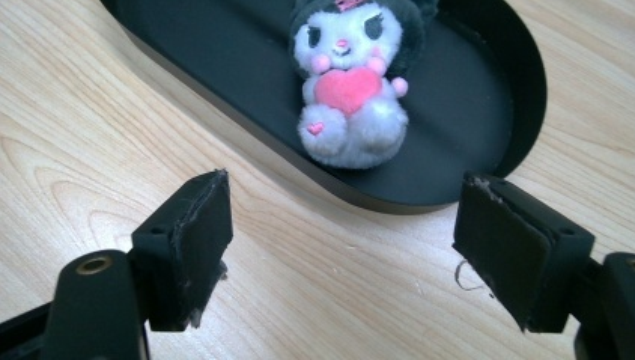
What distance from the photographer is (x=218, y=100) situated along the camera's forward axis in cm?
18.1

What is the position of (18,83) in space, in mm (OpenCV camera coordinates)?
(-188, -61, 204)

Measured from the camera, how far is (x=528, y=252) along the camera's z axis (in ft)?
0.233

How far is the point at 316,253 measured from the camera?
181 mm

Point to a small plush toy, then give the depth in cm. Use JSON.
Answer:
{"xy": [348, 85], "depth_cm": 15.0}

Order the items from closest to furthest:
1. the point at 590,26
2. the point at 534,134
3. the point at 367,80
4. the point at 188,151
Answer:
1. the point at 367,80
2. the point at 534,134
3. the point at 188,151
4. the point at 590,26

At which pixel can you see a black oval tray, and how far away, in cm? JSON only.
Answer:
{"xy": [480, 95], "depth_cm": 20.8}

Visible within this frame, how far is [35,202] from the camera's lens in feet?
0.603

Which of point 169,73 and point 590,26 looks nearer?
point 169,73

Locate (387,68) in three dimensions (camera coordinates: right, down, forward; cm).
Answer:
(3.5, -5.6, 16.4)

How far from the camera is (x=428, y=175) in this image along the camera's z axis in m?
0.193

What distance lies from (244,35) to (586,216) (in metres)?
0.239

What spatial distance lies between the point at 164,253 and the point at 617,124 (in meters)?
0.271

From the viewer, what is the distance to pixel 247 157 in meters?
0.195

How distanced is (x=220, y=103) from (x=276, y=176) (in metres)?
0.052

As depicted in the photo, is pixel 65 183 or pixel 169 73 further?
pixel 169 73

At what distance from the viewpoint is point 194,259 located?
0.074 meters

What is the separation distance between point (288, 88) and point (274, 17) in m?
0.055

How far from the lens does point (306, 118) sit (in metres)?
0.154
